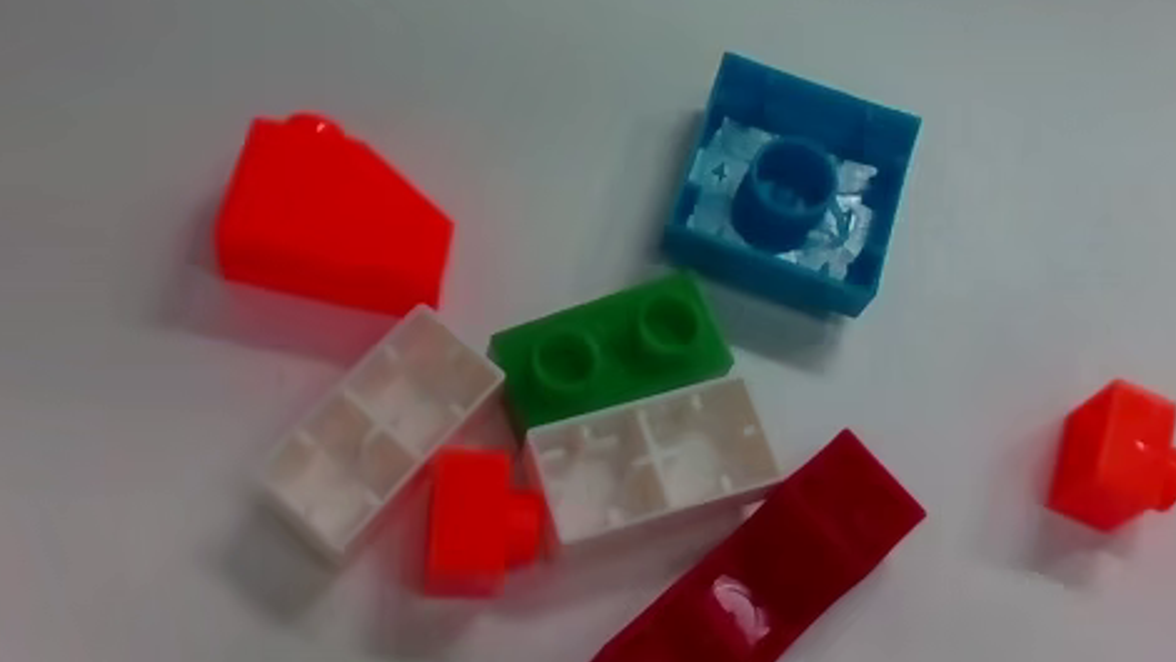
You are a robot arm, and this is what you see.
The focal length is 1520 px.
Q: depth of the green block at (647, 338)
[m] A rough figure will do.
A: Close to 0.20 metres.
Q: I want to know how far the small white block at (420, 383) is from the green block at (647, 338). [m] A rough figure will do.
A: Around 0.03 metres.
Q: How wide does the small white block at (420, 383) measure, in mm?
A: roughly 15 millimetres
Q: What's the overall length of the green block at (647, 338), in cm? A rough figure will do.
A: close to 3 centimetres
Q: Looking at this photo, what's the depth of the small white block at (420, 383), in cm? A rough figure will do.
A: I'd estimate 20 centimetres.
